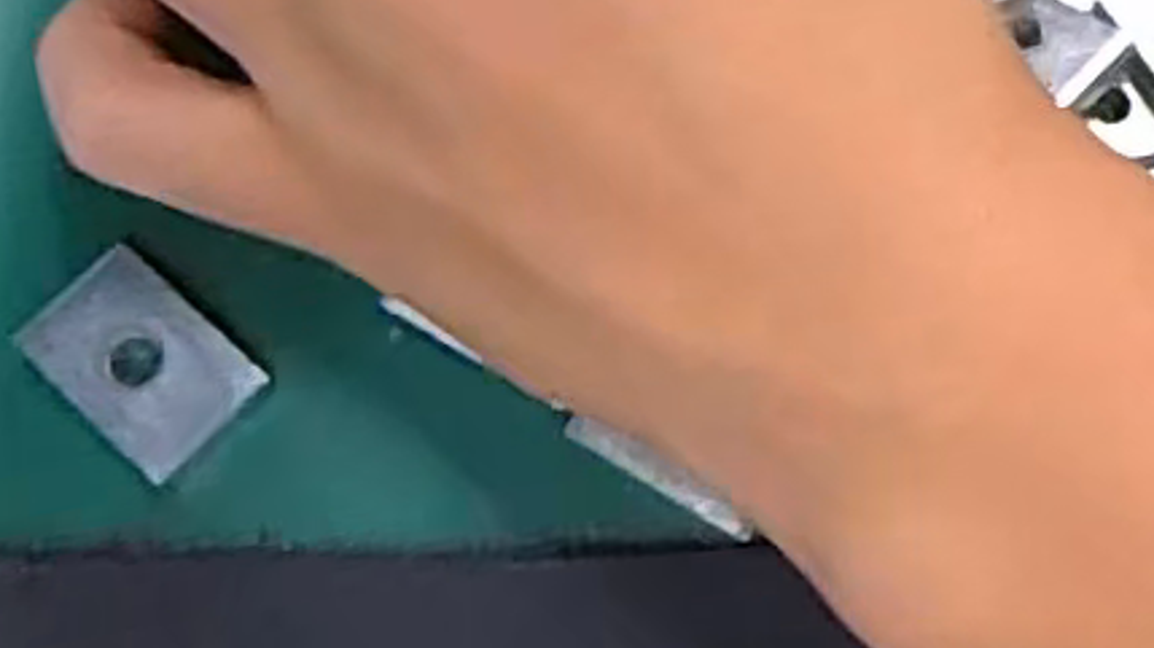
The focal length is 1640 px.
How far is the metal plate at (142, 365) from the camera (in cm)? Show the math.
Edge pixels: (63, 289), (215, 438)
Real size ≈ 2.8 cm
Size in pixels = √((215 − 63)² + (438 − 289)²) = 213 px
Depth = focal length × real size ÷ size in pixels = 1640 × 2.8 ÷ 213 = 21.6 cm
